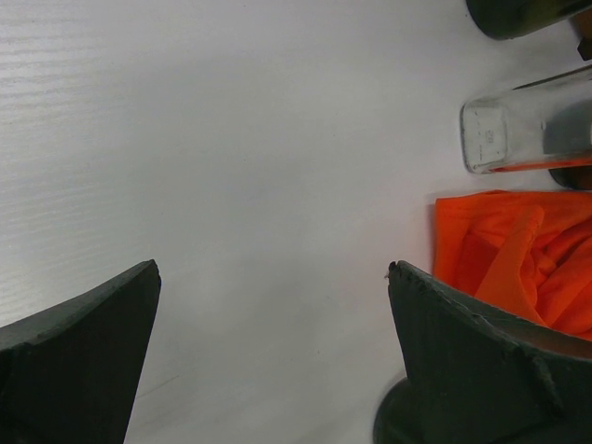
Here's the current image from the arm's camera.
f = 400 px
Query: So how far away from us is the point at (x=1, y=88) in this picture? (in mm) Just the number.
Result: 165
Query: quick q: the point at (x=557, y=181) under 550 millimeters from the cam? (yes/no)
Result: yes
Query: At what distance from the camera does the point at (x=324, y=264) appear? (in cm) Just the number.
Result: 24.2
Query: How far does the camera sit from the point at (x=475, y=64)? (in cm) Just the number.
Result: 30.1
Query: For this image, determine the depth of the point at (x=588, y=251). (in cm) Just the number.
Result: 30.0
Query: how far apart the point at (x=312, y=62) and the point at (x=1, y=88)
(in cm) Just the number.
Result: 15.7
